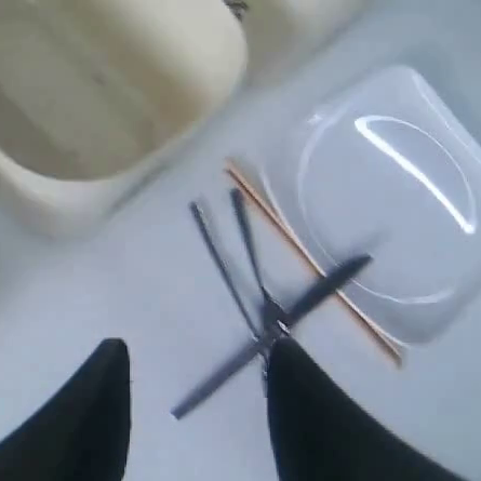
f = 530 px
The width of the plate is 9 inches.
The estimated depth of the plate from the camera is 20 inches.
